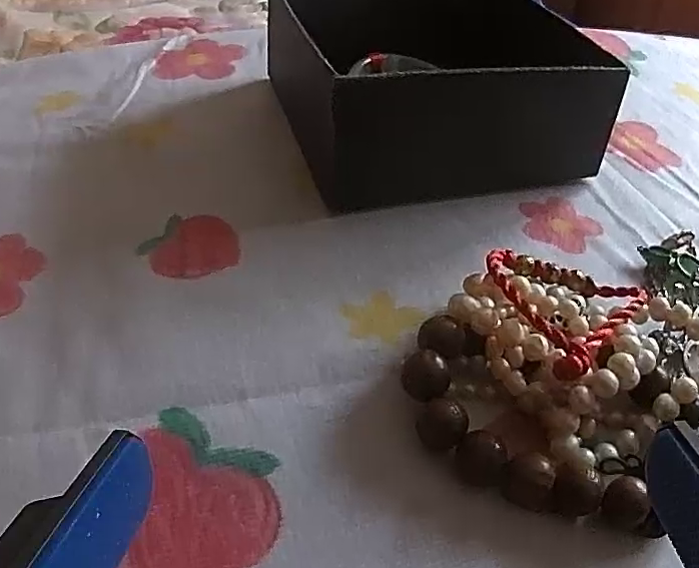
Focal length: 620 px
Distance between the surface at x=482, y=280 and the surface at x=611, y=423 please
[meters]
0.060

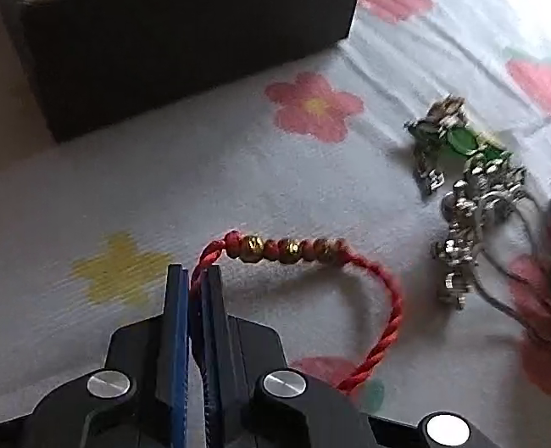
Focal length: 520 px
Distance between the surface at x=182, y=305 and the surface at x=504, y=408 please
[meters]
0.099

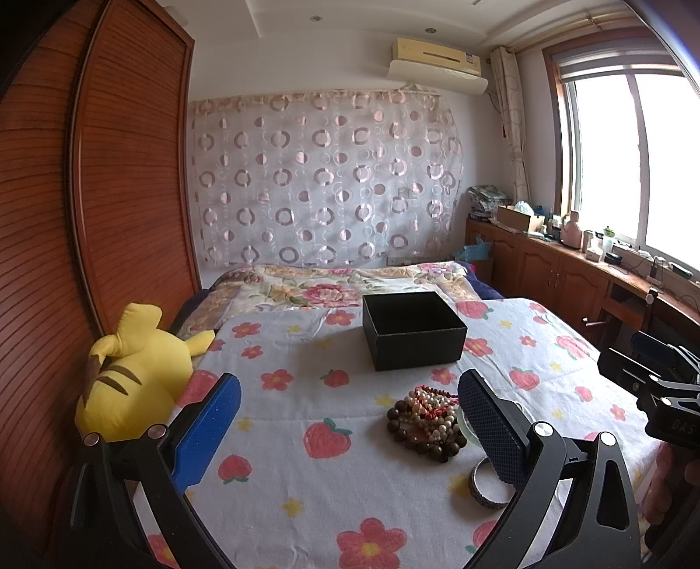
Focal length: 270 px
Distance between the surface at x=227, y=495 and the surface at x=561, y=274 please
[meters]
1.755

